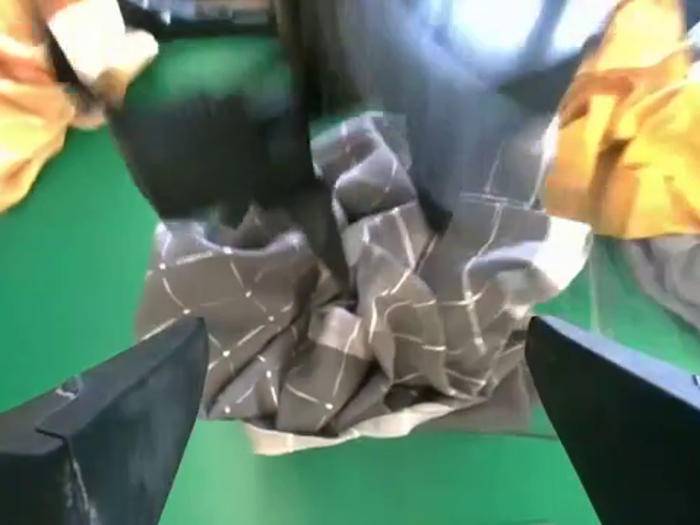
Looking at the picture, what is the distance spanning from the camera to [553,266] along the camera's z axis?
249mm

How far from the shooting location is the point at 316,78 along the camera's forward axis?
0.165m

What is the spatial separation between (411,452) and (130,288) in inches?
10.07

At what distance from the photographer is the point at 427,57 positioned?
137 millimetres

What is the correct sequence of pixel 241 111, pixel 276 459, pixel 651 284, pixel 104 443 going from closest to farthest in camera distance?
pixel 104 443 < pixel 241 111 < pixel 276 459 < pixel 651 284

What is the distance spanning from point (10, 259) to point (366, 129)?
0.316 meters

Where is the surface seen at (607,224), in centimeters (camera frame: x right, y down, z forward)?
(22.2, -3.3, 41.7)

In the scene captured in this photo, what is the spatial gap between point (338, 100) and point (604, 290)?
34.2 cm

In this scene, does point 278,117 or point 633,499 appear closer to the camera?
point 633,499

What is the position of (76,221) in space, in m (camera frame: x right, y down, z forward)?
(-0.233, -0.035, 0.395)

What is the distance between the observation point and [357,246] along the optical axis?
25.1 cm

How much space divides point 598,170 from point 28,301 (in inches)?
18.98

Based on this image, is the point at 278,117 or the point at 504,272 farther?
the point at 504,272

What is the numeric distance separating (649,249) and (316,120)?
1.204 ft

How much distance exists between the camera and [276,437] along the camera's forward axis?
25.5 centimetres

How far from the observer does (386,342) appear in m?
0.256

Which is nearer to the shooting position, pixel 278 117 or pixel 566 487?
pixel 278 117

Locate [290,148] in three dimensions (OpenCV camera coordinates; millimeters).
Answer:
(-20, -39, 161)

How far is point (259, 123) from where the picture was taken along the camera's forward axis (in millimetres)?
151

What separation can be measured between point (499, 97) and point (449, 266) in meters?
0.133

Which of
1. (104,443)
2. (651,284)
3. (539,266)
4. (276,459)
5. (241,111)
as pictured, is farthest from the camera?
(651,284)

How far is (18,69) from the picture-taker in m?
0.357

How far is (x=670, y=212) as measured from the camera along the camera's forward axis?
0.413 metres
